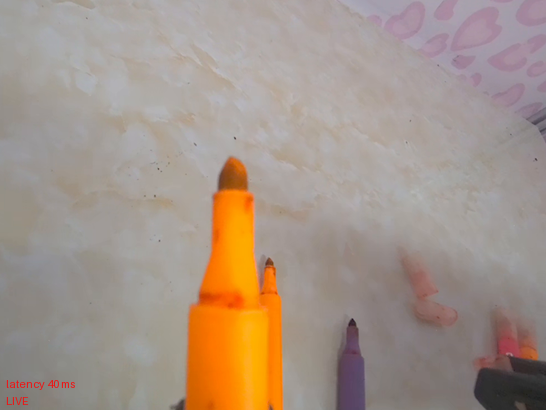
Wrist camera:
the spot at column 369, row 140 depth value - 0.415 m
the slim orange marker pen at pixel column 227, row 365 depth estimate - 0.064 m
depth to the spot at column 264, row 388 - 0.067 m
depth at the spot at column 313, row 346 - 0.254 m
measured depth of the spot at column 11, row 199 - 0.177 m
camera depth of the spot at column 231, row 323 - 0.065 m
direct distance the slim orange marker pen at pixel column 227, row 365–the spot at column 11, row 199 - 0.173 m
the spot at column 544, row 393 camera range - 0.171 m
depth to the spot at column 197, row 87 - 0.295 m
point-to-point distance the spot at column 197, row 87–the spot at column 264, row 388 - 0.264 m
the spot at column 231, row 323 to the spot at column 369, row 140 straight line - 0.375 m
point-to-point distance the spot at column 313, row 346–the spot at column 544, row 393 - 0.120 m
